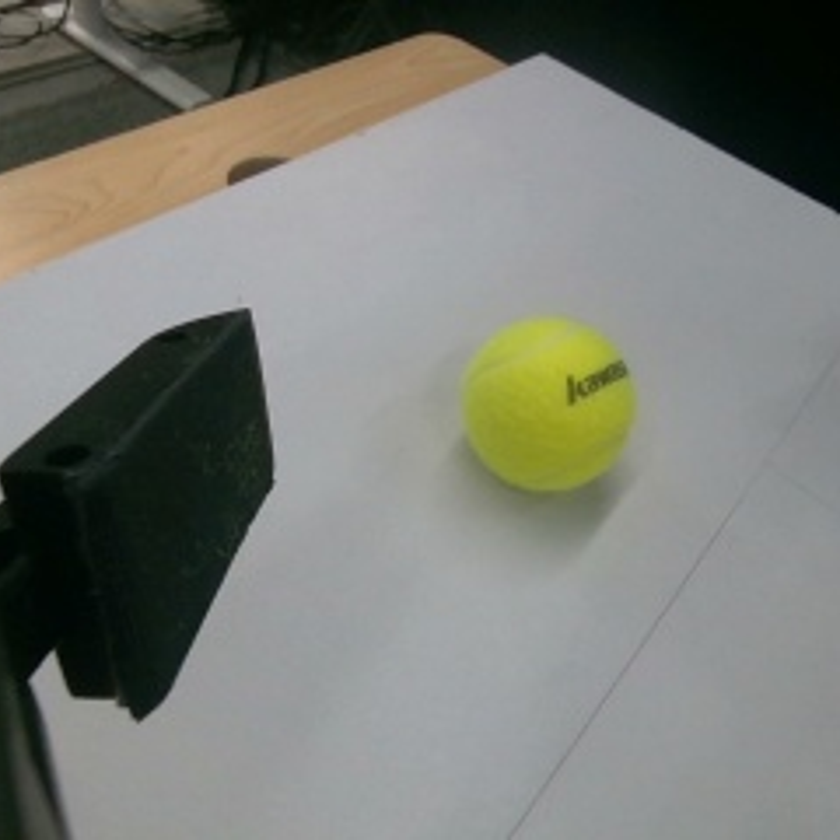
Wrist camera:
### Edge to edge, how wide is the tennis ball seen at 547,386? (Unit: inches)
2.5 inches

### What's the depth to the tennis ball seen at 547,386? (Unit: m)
0.264 metres

